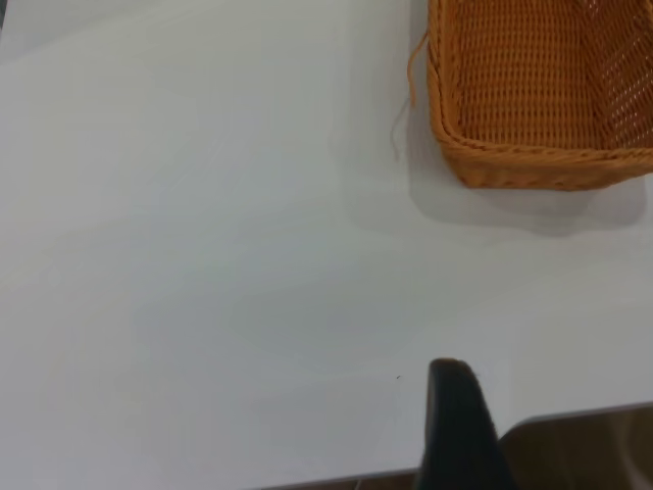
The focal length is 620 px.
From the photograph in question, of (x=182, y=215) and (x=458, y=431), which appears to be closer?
(x=458, y=431)

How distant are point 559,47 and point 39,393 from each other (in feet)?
1.735

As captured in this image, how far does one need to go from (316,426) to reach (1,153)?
0.385 metres

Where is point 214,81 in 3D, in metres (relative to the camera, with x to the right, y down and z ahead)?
(-0.116, -0.168, 0.614)

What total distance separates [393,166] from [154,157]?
0.218 meters

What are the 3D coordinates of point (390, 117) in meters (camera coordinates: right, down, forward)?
(0.053, -0.127, 0.587)

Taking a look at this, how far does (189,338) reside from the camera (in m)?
0.494

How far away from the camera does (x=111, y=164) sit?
572 mm

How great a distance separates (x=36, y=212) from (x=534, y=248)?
42.8 cm

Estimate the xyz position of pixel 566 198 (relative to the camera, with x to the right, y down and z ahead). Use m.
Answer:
(0.199, -0.046, 0.538)

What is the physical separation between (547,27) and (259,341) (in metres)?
0.393

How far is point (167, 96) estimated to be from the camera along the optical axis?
607 millimetres

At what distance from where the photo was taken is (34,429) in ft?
1.524

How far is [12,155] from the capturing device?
0.579 meters

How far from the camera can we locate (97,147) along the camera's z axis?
0.581 meters

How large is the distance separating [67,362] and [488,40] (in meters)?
0.459

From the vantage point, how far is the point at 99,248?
0.533 m

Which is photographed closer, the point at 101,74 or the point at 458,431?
the point at 458,431

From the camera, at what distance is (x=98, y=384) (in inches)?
18.84

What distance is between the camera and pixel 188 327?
49.8 centimetres

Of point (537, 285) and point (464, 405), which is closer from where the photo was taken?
point (464, 405)
